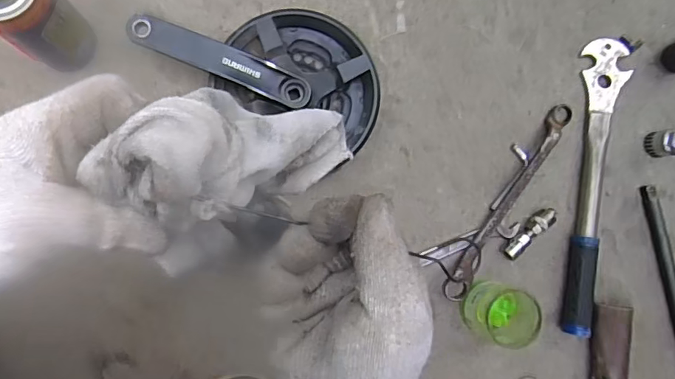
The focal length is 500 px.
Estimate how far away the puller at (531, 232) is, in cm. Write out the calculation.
Opposite edges: (504, 255), (554, 208)
Actual span across the line of sight ≈ 8.0 cm
Span in pixels = √((554 − 504)² + (255 − 208)²) = 69 px
Depth = focal length × actual span ÷ span in pixels = 500 × 8.0 ÷ 69 = 58.0 cm
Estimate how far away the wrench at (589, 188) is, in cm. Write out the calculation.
Opposite edges: (610, 37), (566, 333)
Actual span across the line of sight ≈ 35.1 cm
Span in pixels = √((610 − 566)² + (333 − 37)²) = 299 px
Depth = focal length × actual span ÷ span in pixels = 500 × 35.1 ÷ 299 = 58.7 cm
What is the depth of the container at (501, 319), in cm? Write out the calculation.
Opposite edges: (461, 314), (542, 314)
Actual span across the line of sight ≈ 9.0 cm
Span in pixels = 542 − 461 = 81 px
Depth = focal length × actual span ÷ span in pixels = 500 × 9.0 ÷ 81 = 55.6 cm
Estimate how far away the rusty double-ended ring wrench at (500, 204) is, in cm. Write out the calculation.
Opposite edges: (565, 104), (448, 298)
Actual span across the line of sight ≈ 26.1 cm
Span in pixels = √((565 − 448)² + (298 − 104)²) = 227 px
Depth = focal length × actual span ÷ span in pixels = 500 × 26.1 ÷ 227 = 57.5 cm
